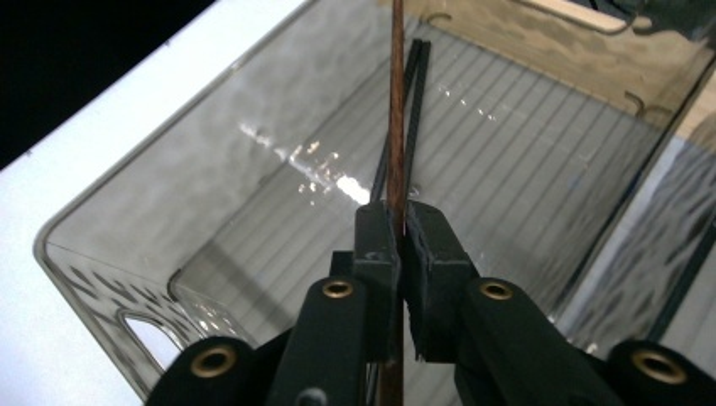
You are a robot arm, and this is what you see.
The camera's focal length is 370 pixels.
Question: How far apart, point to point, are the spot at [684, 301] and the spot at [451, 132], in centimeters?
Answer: about 13.7 centimetres

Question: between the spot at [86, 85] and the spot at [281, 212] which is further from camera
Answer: the spot at [86, 85]

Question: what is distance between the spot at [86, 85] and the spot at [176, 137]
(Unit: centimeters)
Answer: about 20.5 centimetres

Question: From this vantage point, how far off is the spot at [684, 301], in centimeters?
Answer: about 16.5 centimetres

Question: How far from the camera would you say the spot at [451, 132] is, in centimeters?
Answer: about 21.9 centimetres

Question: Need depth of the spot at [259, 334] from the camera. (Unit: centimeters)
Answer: about 18.3 centimetres

